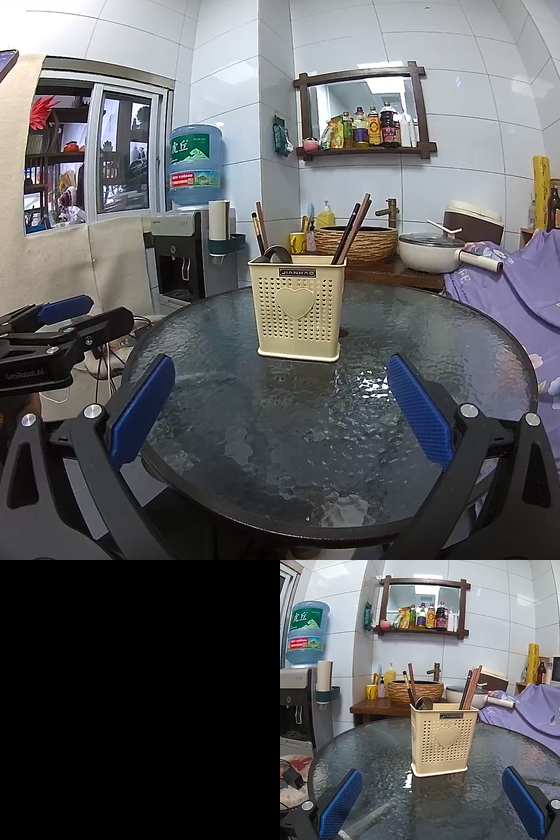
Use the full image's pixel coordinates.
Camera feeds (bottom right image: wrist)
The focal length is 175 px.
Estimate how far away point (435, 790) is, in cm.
34.0
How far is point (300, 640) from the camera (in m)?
0.69
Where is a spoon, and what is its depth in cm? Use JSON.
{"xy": [424, 703], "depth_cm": 39.1}
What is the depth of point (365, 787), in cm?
32.7
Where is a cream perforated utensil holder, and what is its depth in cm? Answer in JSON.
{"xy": [443, 739], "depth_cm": 36.9}
